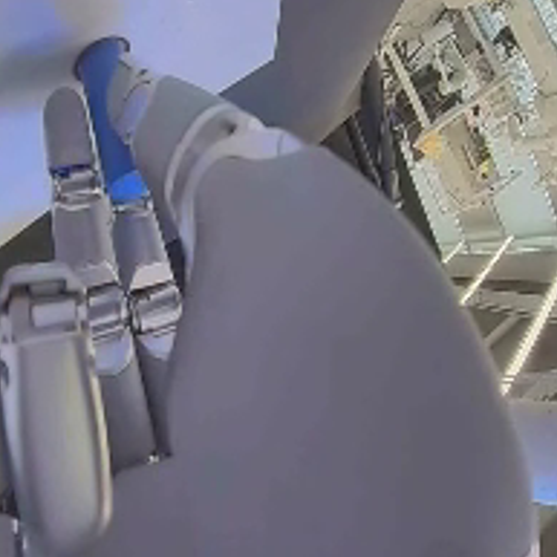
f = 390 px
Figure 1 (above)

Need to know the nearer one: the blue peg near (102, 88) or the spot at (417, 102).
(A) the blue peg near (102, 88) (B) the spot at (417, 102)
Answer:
A
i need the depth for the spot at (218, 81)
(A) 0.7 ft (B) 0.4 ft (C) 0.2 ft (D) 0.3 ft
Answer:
A
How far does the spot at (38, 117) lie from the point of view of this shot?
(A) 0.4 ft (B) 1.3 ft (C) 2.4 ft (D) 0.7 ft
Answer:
A
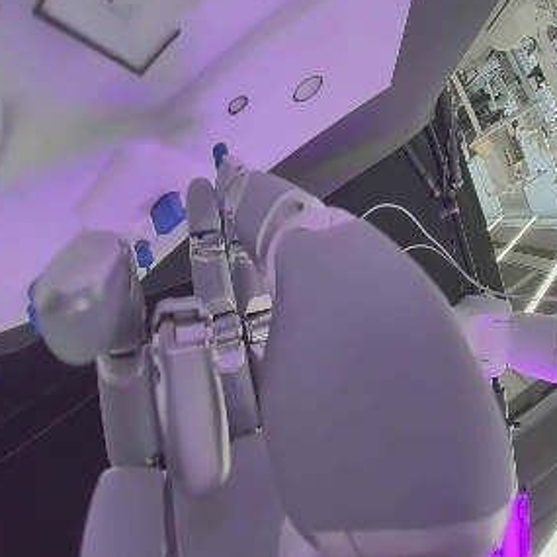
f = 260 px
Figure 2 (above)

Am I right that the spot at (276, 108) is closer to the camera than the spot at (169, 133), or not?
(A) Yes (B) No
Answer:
B
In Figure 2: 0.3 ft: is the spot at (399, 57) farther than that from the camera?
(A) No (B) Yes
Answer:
B
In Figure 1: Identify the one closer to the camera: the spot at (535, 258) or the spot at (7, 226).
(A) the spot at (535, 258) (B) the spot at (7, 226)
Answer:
B
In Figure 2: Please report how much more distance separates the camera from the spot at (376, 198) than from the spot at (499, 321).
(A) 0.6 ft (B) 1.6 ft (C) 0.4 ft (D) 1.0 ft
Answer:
D
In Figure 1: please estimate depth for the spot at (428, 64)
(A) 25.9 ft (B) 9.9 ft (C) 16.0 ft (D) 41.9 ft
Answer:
B
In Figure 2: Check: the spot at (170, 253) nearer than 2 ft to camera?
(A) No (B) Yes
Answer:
B
